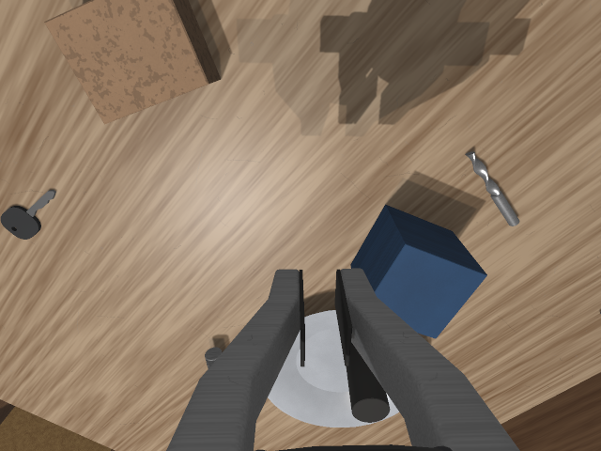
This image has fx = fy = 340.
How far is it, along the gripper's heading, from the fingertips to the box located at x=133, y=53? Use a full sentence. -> Along the gripper's pointing direction, the box located at x=133, y=53 lies ahead of the fingertips by 9 centimetres.
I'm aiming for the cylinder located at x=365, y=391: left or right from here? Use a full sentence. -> The cylinder located at x=365, y=391 is positioned to the gripper's right.
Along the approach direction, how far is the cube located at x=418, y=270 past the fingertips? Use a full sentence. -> The forward distance from the fingertips along the tool axis to the cube located at x=418, y=270 is 6 centimetres.
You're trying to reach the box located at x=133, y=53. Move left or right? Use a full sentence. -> Horizontally, the box located at x=133, y=53 is offset from the gripper to the left.
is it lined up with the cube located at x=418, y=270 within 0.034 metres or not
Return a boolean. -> False
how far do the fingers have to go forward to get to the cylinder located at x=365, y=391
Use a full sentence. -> Depth-wise, along the approach, the cylinder located at x=365, y=391 lies in front of the fingers by 6 centimetres.
